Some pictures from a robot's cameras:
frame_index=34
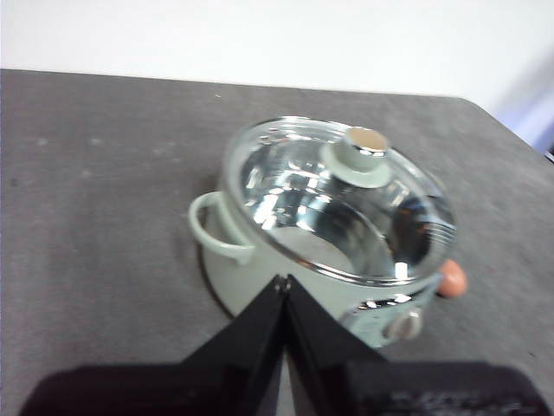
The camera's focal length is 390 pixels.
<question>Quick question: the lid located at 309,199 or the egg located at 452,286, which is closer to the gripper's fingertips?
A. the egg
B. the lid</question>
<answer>B. the lid</answer>
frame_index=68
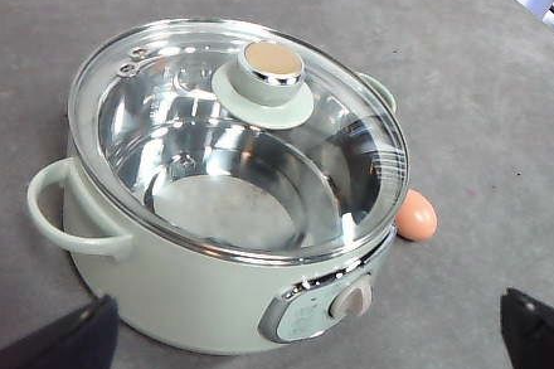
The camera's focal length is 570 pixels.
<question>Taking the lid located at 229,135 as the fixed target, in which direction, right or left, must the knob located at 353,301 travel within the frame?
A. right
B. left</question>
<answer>B. left</answer>
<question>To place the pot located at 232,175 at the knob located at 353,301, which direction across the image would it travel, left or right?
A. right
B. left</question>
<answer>A. right</answer>
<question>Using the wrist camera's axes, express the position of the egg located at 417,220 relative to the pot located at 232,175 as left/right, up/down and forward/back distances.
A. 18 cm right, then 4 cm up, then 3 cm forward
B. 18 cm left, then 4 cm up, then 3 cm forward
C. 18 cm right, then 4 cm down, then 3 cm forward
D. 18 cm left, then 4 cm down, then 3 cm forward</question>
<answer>C. 18 cm right, then 4 cm down, then 3 cm forward</answer>
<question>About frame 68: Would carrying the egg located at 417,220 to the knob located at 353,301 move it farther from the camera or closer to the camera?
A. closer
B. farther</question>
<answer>A. closer</answer>
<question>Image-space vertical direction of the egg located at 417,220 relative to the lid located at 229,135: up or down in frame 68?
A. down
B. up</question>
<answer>A. down</answer>
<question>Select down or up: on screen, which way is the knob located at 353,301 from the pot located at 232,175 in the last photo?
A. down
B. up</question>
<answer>A. down</answer>
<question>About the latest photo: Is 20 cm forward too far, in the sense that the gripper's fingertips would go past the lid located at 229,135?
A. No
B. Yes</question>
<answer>A. No</answer>
